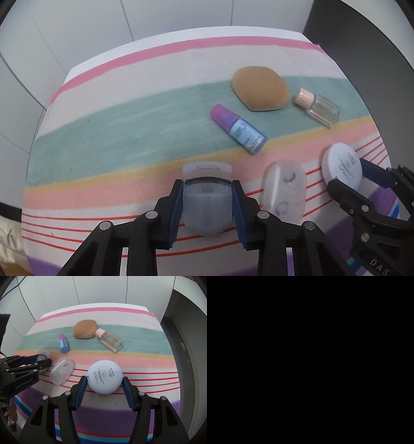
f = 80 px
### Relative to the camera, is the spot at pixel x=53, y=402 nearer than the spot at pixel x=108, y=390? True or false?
True

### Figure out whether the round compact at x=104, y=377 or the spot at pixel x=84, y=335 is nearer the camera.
The round compact at x=104, y=377 is the nearer one.

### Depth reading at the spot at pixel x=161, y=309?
Roughly 52.9 centimeters from the viewpoint.

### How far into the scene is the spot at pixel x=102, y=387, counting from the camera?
Approximately 11.1 centimeters.

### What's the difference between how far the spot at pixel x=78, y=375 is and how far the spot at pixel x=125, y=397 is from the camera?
My estimate is 2.4 centimeters.

